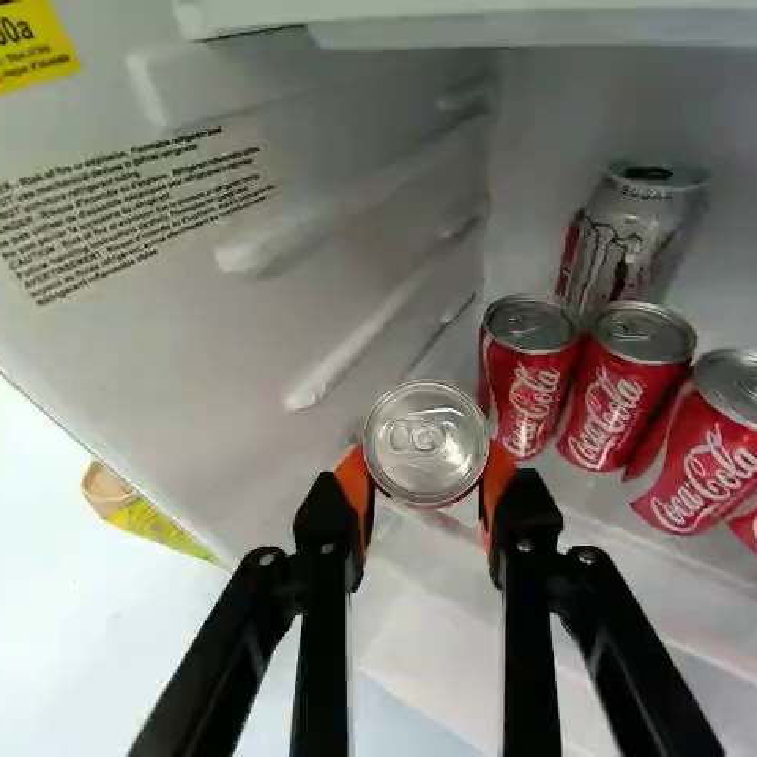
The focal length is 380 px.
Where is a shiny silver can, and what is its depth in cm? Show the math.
Position in the image: (634, 237)
Edges: (587, 323), (661, 165)
Apparent size = √((661 − 587)² + (323 − 165)²) = 174 px
Actual size ≈ 10.6 cm
Depth = focal length × actual size ÷ apparent size = 380 × 10.6 ÷ 174 = 23.1 cm
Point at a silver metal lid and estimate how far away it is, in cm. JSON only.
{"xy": [425, 442], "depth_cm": 16.0}
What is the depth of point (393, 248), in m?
0.25
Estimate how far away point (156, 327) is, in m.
0.14
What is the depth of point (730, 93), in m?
0.24
